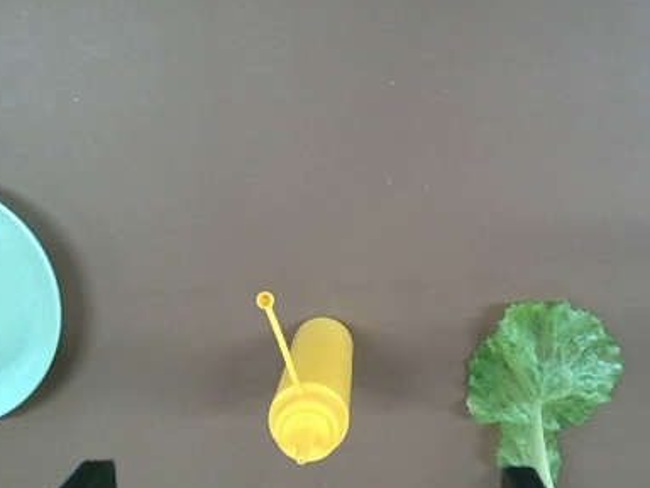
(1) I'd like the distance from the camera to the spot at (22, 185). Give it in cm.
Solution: 51.7 centimeters
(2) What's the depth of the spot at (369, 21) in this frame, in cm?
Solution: 47.8 centimeters
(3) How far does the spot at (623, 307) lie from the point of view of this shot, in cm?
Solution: 50.2 centimeters
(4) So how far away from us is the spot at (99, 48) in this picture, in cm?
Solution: 49.4 centimeters
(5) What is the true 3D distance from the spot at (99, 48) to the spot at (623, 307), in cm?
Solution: 44.8 centimeters
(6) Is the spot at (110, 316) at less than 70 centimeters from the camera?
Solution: Yes
